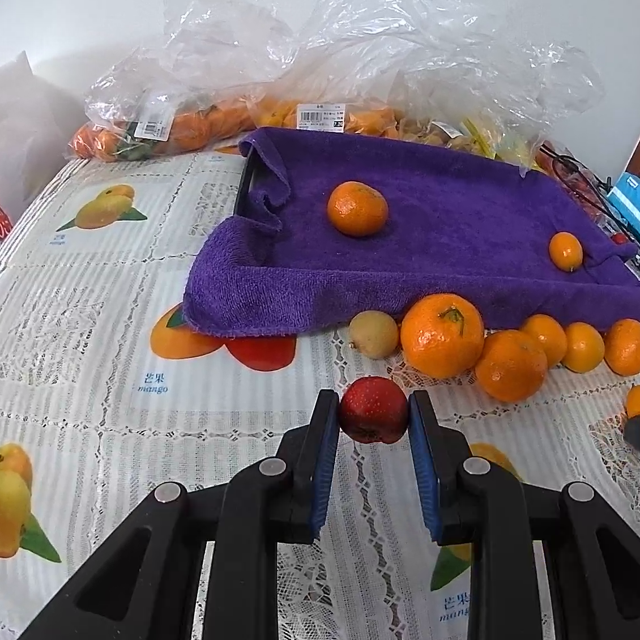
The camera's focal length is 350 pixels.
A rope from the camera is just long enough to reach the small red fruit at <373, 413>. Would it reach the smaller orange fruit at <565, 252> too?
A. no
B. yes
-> A
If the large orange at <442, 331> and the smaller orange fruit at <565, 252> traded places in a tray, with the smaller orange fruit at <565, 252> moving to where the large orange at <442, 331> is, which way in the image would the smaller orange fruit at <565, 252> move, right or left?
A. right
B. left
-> B
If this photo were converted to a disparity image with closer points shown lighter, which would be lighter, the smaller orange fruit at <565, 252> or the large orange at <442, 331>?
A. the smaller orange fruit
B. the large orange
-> B
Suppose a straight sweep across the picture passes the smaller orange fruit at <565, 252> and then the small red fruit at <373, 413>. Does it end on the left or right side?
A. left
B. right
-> A
